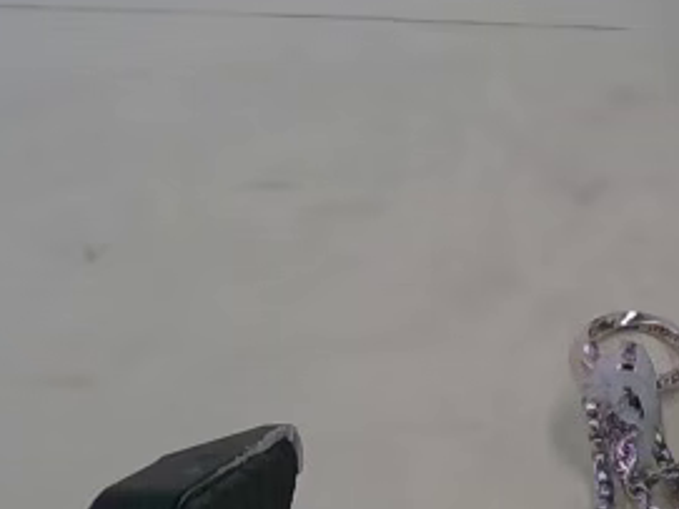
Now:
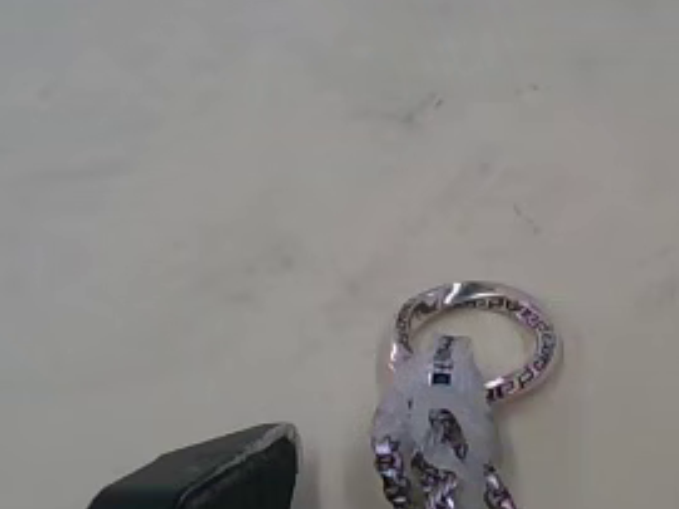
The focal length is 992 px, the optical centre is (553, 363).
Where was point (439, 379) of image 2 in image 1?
[626, 367]
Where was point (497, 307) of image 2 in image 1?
[653, 331]
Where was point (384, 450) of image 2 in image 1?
[591, 407]
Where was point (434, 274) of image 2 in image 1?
[610, 305]
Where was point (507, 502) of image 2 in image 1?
[665, 451]
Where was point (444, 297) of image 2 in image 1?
[621, 319]
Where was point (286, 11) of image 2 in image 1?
[493, 107]
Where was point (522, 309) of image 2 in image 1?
[673, 335]
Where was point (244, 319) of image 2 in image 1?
[478, 319]
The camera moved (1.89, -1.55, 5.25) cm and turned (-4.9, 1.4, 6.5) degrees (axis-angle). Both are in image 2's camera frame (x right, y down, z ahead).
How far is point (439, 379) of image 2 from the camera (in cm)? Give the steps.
Match in image 1: (626, 367)
Lens distortion: small
Corrected for the turn = (626, 367) rotated by (4.9, -1.4, -6.5) degrees = (597, 275)
Shift in x = 597 - 439 = 158 px
Pixels from centre = 597 - 553 = 44 px
Depth = (focal length * move right - pixels from centre * move ahead) / shift = (992 * 1.89 - 44 * 5.25) / 158 = (1874.88 - 231) / 158 = 1643.88 / 158 = 10.4 cm
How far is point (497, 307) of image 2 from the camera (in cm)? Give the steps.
Match in image 1: (653, 331)
Lens distortion: small
Corrected for the turn = (653, 331) rotated by (4.9, -1.4, -6.5) degrees = (620, 236)
Shift in x = 620 - 497 = 123 px
Pixels from centre = 620 - 553 = 67 px
Depth = (focal length * move right - pixels from centre * move ahead) / shift = (992 * 1.89 - 67 * 5.25) / 123 = (1874.88 - 351.75) / 123 = 1523.13 / 123 = 12.4 cm
